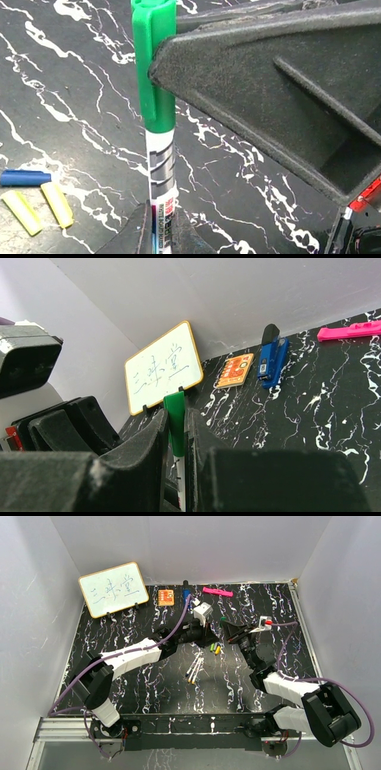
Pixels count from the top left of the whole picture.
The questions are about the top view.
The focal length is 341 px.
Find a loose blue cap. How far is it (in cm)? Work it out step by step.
Pixel: (25, 177)
Endpoints: (0, 178), (51, 178)
Span in the image = 51 − 0 = 51 px
Real span ≈ 4.1 cm
Distance from the camera = focal length × real span / span in the image = 341 × 4.1 / 51 = 27.4 cm
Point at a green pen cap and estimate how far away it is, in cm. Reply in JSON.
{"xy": [145, 39], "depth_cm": 9.1}
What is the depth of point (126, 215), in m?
0.326
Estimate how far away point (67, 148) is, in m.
0.322
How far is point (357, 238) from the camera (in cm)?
42.3
